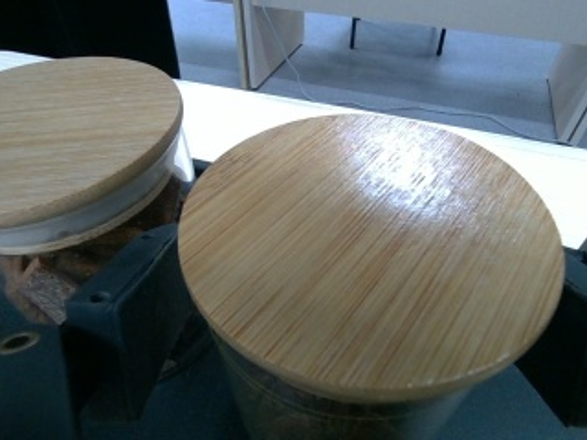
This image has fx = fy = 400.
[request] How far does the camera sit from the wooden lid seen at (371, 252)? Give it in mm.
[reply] ~58 millimeters.
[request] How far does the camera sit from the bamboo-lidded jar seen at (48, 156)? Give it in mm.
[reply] ~83 millimeters.
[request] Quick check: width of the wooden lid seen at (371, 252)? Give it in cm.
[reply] ~5.5 centimeters.
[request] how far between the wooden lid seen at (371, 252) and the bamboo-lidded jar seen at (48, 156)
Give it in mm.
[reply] ~70 millimeters.
